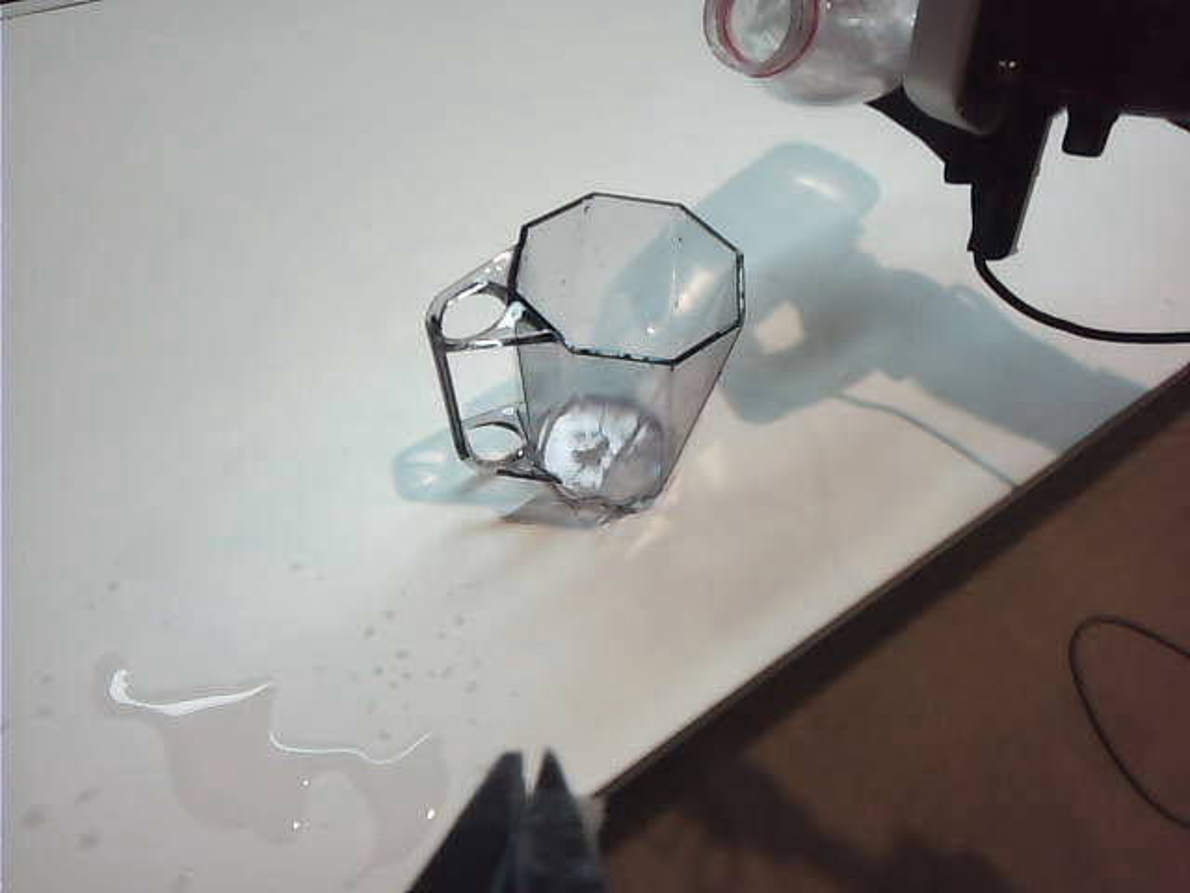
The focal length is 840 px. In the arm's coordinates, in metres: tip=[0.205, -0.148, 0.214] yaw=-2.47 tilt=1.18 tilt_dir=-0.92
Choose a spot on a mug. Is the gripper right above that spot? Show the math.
Mug: at (618, 289)
Going straight down, the gripper lands: below the image
Gap right in the image: about 0.015 m
Gap up in the image: about 0.226 m
Image right, in the arm's axes = (cos(yaw), sin(yaw)) = (cos(-2.47), sin(-2.47)) = (-0.783, -0.622)
Image up, in the arm's axes = (-sin(yaw), cos(yaw)) = (0.622, -0.783)
Move = gap right * image right + gap up * image up = 0.015 * (-0.783, -0.622) + 0.226 * (0.622, -0.783) = (0.129, -0.186) m
New position = tip + move = (0.205, -0.148) + (0.129, -0.186) = (0.334, -0.334) m
Length of the move = sqrt(0.129^2 + (-0.186)^2) = 0.226 m
Lined up (within 0.02 m)? 0.226 >= 0.02, so no
